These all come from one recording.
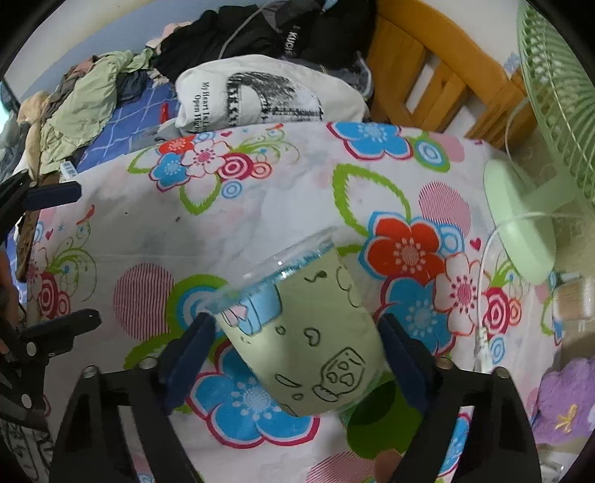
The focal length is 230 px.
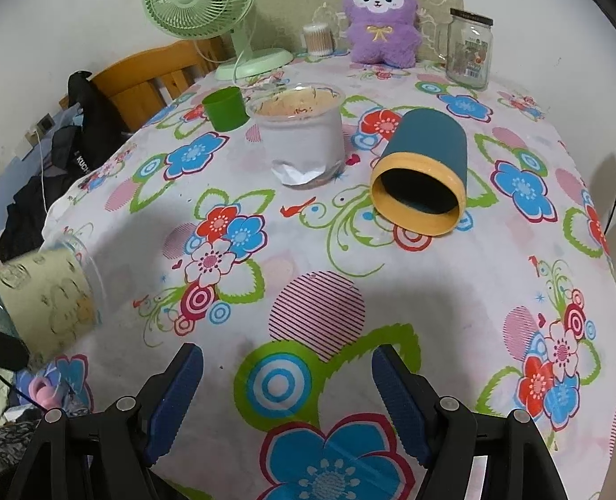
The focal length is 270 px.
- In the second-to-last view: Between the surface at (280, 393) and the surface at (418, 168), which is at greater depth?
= surface at (418, 168)
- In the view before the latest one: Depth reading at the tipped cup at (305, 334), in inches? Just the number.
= 3.1
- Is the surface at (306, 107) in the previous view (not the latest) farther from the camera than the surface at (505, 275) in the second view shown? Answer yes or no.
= Yes.
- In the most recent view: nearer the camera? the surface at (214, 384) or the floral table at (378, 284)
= surface at (214, 384)
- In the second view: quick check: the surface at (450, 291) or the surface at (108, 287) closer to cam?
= surface at (450, 291)
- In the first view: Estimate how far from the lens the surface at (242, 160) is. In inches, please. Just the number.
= 6.7
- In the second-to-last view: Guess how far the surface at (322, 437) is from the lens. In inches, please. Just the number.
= 4.7
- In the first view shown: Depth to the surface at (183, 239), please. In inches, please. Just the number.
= 5.9
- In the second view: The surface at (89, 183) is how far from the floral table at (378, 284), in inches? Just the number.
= 17.8
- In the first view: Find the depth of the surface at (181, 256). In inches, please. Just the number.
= 5.8
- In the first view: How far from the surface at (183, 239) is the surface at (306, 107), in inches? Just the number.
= 12.9
